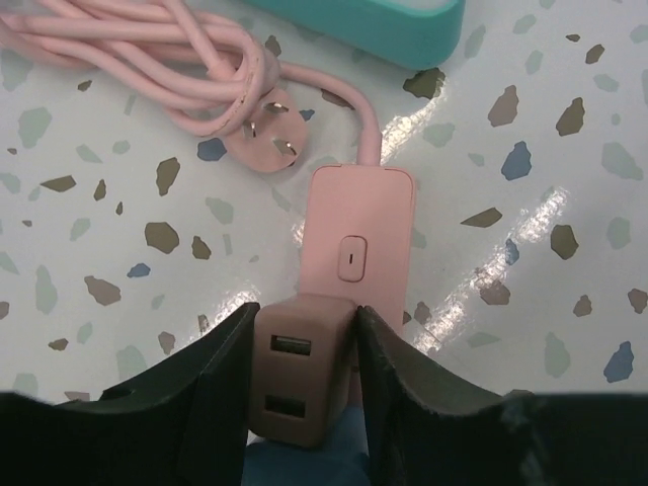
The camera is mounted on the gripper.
### How much more remote from the camera is the pink power strip at (362, 218) than the plug at (294, 385)? Roughly is fine.
About 0.04 meters

### How far away does the spot at pixel (523, 90) sit from the point where this was shot? Roughly is fine.
About 0.18 meters

### Compute the depth of the spot at pixel (597, 107) in camera coordinates. Roughly is fine.
About 0.18 meters

### Let me check the distance from the plug at (294, 385) to the pink power strip at (362, 218). Roughly is fine.
About 0.07 meters

